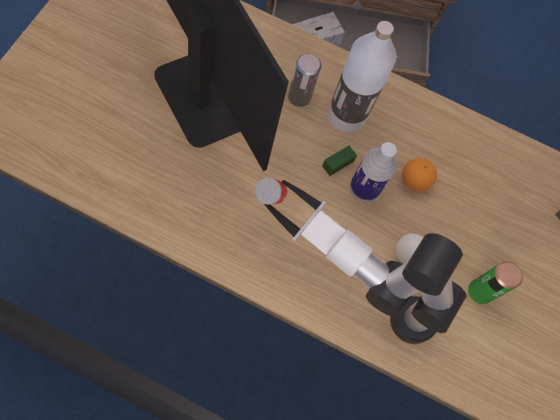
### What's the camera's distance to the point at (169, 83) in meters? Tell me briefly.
1.40 metres.

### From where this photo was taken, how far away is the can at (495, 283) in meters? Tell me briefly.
Roughly 1.20 metres.

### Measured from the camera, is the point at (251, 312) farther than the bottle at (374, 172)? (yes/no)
yes

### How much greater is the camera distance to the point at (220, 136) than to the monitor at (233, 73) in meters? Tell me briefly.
My estimate is 0.21 metres.

